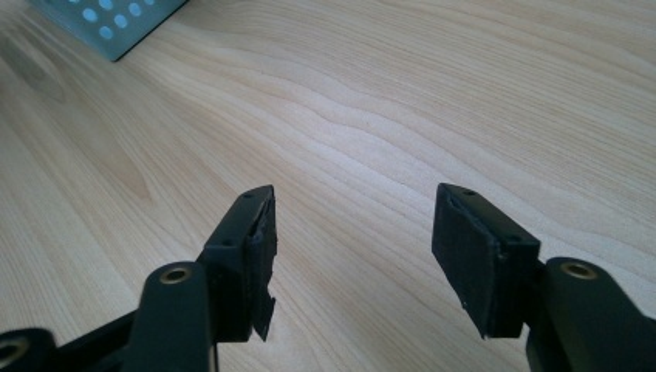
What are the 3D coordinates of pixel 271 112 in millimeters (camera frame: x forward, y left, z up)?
(220, 37, 48)

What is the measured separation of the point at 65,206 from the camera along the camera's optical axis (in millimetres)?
219

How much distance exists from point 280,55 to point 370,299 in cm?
18.0

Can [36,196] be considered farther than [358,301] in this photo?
Yes

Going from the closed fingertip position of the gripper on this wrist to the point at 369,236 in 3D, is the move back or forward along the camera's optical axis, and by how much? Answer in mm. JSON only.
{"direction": "forward", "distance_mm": 56}

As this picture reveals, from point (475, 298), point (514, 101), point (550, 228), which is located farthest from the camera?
point (514, 101)

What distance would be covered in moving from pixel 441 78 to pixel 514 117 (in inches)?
1.89

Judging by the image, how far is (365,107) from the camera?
20.6cm

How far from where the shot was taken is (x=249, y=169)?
0.202 m

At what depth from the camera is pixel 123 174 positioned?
0.221 m

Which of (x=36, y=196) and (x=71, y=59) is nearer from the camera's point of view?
(x=36, y=196)

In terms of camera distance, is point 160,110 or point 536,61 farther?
point 160,110

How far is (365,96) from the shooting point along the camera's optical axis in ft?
0.688

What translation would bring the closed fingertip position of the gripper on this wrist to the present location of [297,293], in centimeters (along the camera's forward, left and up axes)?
(5.0, 2.3, -4.6)

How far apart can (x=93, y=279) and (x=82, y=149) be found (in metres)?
0.105

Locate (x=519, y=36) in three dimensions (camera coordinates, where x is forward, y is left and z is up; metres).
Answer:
(0.207, -0.119, 0.092)

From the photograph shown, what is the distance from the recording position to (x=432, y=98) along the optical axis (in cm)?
19.9

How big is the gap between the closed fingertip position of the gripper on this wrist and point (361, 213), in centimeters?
6.4

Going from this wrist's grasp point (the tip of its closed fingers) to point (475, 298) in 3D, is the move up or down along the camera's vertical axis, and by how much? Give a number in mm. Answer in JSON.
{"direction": "down", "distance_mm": 20}

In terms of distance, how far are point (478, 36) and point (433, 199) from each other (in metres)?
0.119

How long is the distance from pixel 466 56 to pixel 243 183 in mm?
158

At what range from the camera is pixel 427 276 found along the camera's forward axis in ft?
0.506

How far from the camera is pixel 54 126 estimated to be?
0.260 m

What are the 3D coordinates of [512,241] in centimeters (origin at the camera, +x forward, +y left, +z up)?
(6.9, -3.8, -1.1)

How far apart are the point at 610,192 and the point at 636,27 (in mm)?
111

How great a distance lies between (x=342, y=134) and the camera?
20.0 centimetres

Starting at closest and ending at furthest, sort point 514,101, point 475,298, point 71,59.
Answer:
point 475,298 < point 514,101 < point 71,59
